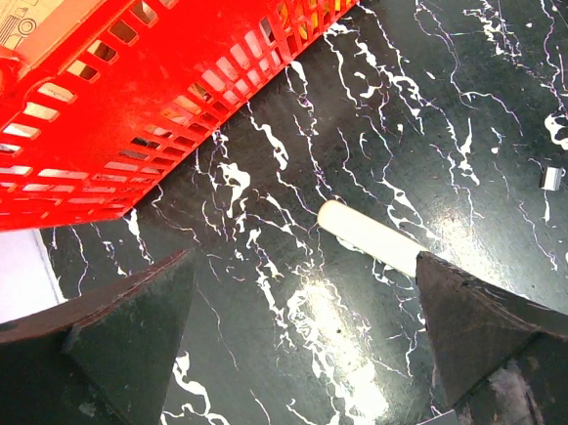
[request] Align with the red basket near 149,57: left or right?
[reply] Left
[request] How far should I advance the hand so its fingertips are level with the red basket near 149,57? Answer in m.
[reply] About 0.14 metres
